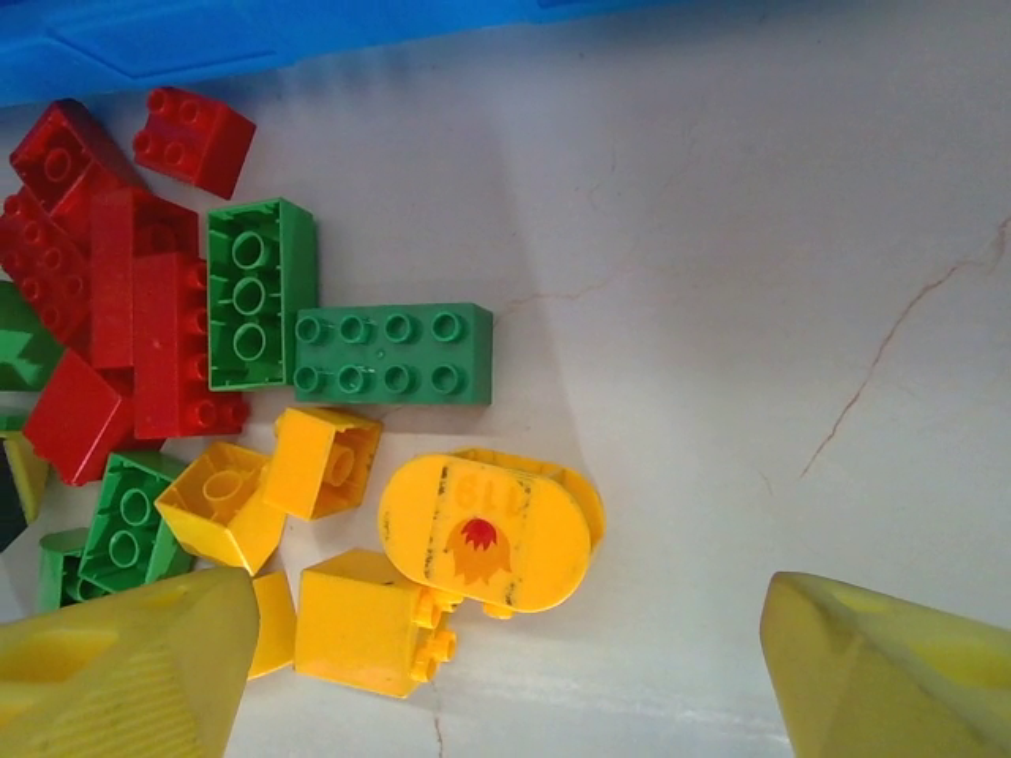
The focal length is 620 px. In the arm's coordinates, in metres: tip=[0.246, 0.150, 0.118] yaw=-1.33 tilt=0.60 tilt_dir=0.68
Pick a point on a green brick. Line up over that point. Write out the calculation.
Green brick: pixel (376, 354)
Where the gripper would land: (587, 524)
Offset right in the picture ~ -0.069 m
Offset up in the picture ~ 0.048 m
Picture right, in the arm's axes = (cos(yaw), sin(yaw)) = (cos(-1.33), sin(-1.33)) = (0.238, -0.971)
Picture up, in the arm's axes = (-sin(yaw), cos(yaw)) = (0.971, 0.238)
Move = offset right * picture right + offset up * picture up = -0.069 * (0.238, -0.971) + 0.048 * (0.971, 0.238) = (0.030, 0.078) m
Goal = tip + move = (0.246, 0.150) + (0.030, 0.078) = (0.276, 0.228) m
Distance to move = sqrt(0.030**2 + 0.078**2) = 0.084 m
Already lined up (within 0.02 m)? 0.084 >= 0.02, so no
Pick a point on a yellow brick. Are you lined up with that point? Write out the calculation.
Yellow brick: pixel (373, 632)
Where the gripper would land: (587, 524)
Offset right in the picture ~ -0.062 m
Offset up in the picture ~ -0.035 m
Picture right, in the arm's axes = (cos(yaw), sin(yaw)) = (cos(-1.33), sin(-1.33)) = (0.238, -0.971)
Picture up, in the arm's axes = (-sin(yaw), cos(yaw)) = (0.971, 0.238)
Move = offset right * picture right + offset up * picture up = -0.062 * (0.238, -0.971) + (-0.035) * (0.971, 0.238) = (-0.049, 0.052) m
Goal = tip + move = (0.246, 0.150) + (-0.049, 0.052) = (0.197, 0.202) m
Distance to move = sqrt((-0.049)**2 + 0.052**2) = 0.071 m
Lined up (within 0.02 m)? 0.071 >= 0.02, so no
